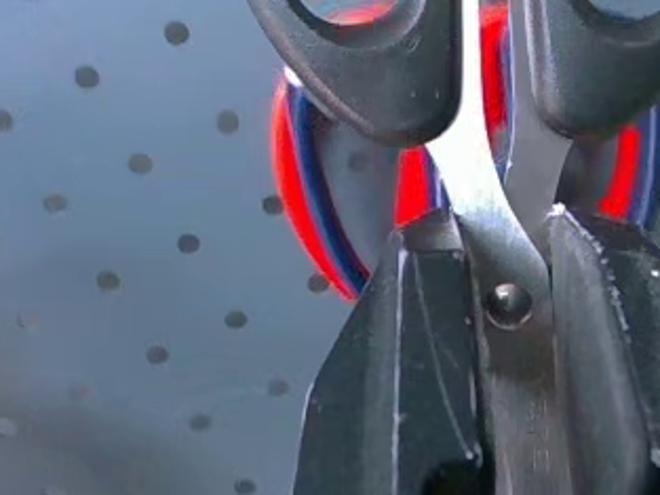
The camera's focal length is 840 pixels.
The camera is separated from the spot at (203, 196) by 21 cm.
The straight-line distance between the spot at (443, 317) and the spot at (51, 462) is 21 cm.
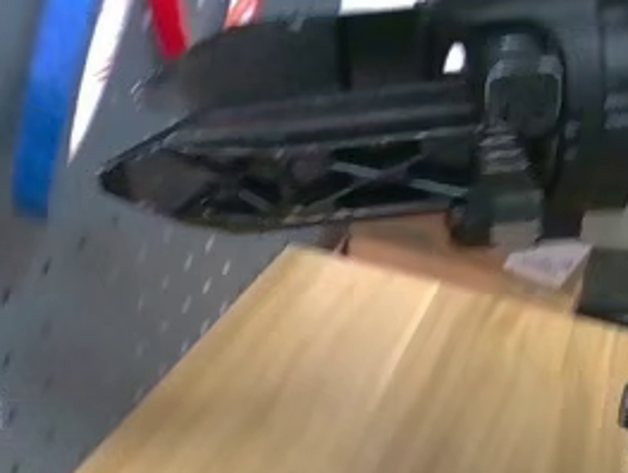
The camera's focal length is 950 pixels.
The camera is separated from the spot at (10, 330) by 31 cm.
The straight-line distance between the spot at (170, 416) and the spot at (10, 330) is 13 cm.
